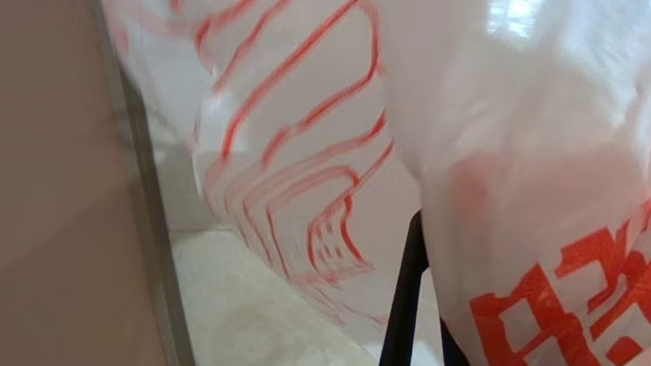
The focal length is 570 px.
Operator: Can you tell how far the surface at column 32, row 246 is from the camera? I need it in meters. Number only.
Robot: 0.457
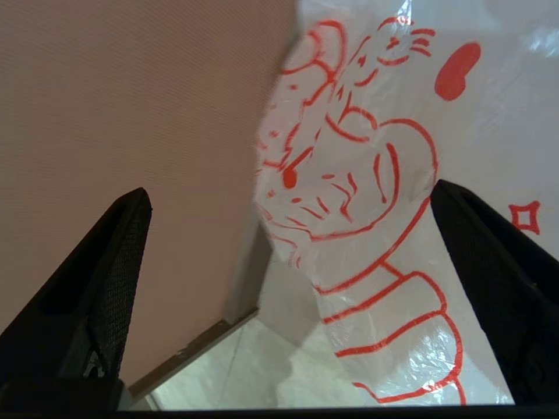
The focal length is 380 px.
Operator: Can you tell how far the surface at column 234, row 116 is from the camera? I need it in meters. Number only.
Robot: 0.246
